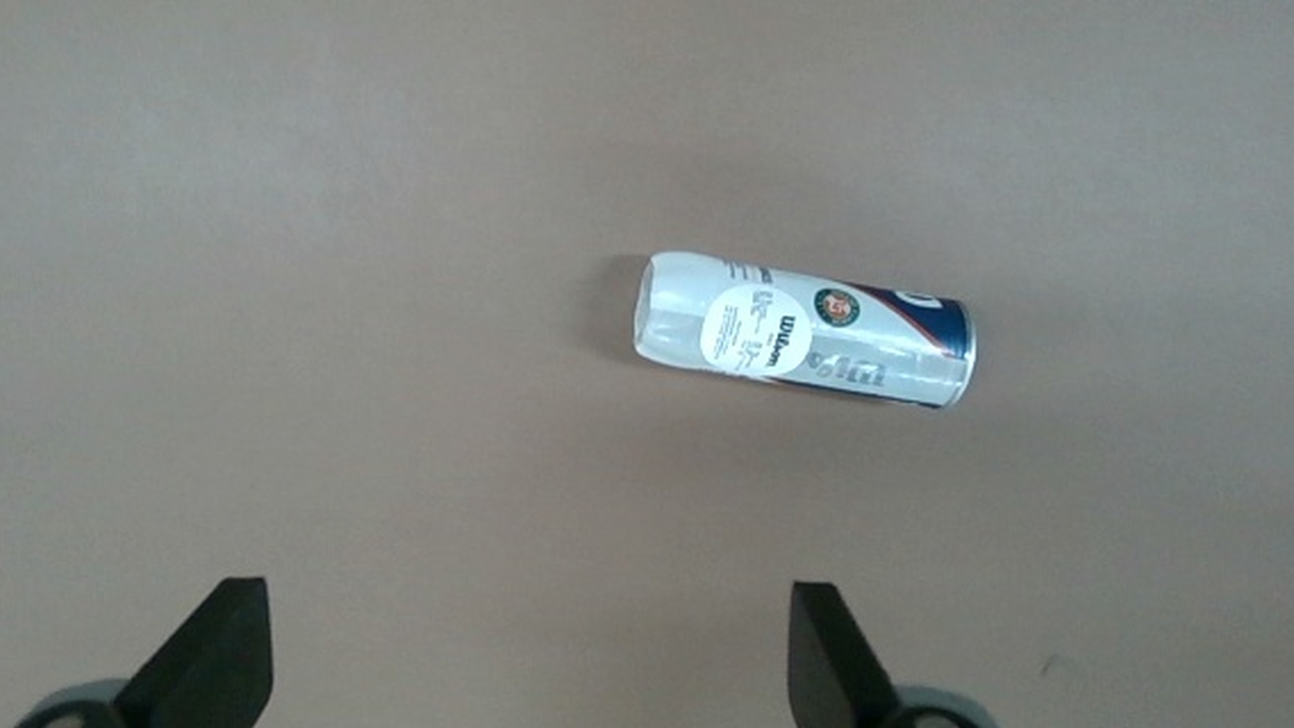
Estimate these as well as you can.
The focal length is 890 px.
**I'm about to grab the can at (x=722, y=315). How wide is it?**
around 0.069 m

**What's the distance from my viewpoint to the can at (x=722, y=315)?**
around 0.543 m

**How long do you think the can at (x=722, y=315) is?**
around 0.220 m

